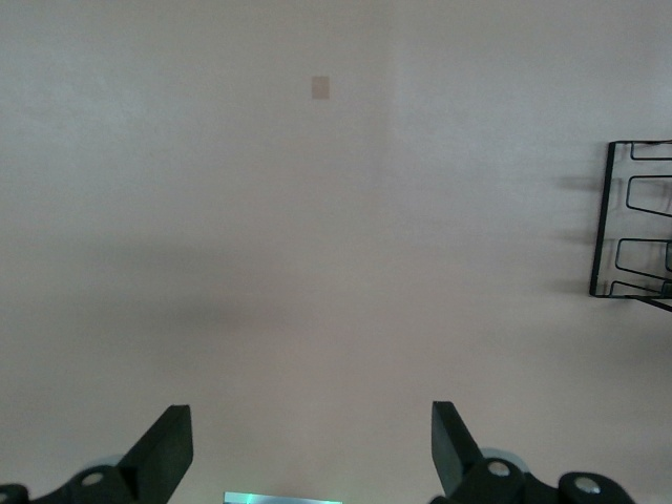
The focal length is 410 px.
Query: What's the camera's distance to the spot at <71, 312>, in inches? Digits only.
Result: 23.9
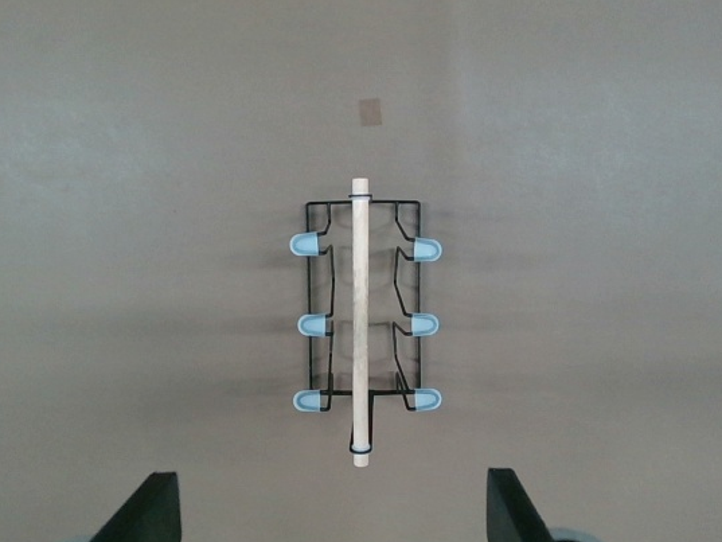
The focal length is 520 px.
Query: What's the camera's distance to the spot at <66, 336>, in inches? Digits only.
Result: 24.9
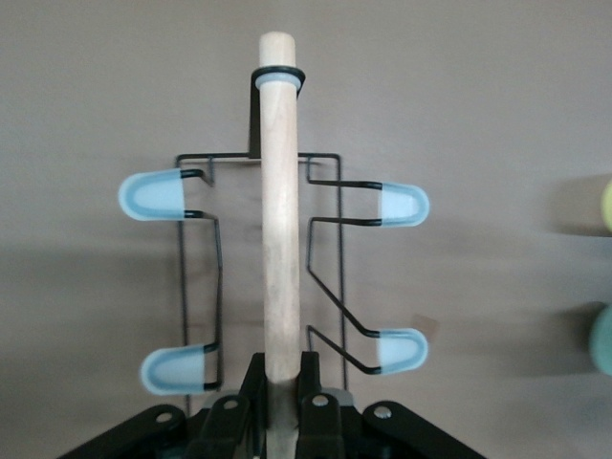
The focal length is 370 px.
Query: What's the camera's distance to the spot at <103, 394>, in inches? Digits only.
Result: 12.3
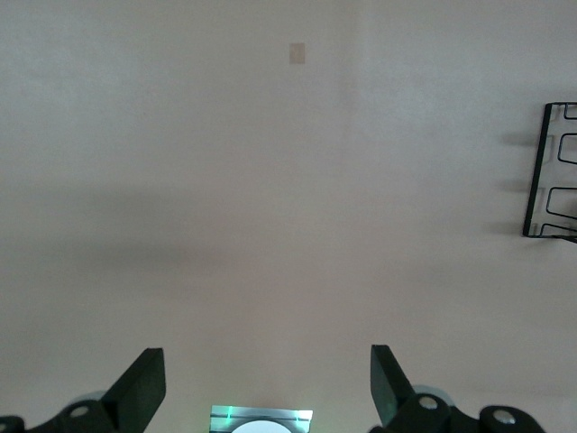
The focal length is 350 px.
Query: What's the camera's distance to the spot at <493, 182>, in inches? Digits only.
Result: 23.3
